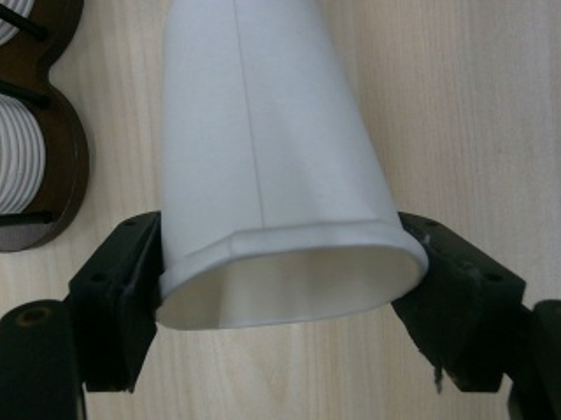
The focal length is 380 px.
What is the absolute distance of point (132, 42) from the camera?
0.666ft

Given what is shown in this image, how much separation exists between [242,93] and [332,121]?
1.7 cm

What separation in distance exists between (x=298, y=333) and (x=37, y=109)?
0.19 meters

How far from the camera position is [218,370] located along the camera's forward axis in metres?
0.20

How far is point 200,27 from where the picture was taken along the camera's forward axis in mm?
81

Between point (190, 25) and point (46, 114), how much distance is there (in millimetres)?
160

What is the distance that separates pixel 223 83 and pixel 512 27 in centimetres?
16.7

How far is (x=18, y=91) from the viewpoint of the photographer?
0.587 ft

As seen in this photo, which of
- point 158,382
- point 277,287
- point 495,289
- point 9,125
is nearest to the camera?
point 495,289

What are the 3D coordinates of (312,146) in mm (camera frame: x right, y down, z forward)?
(5, -11, 67)

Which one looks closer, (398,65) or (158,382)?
(398,65)

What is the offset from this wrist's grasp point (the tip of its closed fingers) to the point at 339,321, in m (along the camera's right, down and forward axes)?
(0.030, 0.048, 0.079)

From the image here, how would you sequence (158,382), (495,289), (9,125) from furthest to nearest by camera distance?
(158,382) > (9,125) > (495,289)

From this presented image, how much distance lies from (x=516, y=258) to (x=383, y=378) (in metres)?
0.08

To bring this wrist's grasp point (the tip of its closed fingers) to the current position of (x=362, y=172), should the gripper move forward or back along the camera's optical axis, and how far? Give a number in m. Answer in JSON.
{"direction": "back", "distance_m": 0.044}

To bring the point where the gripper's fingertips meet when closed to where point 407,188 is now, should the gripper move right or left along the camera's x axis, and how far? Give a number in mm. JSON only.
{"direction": "right", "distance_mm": 61}

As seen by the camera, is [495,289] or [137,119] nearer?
[495,289]

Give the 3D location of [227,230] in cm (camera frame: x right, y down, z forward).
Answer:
(-0.9, 0.3, 6.0)

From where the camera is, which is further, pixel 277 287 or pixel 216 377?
pixel 216 377

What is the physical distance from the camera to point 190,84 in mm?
75

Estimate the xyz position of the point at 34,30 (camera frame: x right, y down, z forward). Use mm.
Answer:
(-131, -96, 190)

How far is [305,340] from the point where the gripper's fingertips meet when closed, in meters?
0.10

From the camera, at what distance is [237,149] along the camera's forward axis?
0.06 m

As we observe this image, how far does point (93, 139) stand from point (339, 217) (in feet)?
0.63

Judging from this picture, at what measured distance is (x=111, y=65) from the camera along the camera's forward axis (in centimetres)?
20.5

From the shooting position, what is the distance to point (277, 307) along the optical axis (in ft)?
0.34

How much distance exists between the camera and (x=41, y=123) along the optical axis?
19.9 centimetres
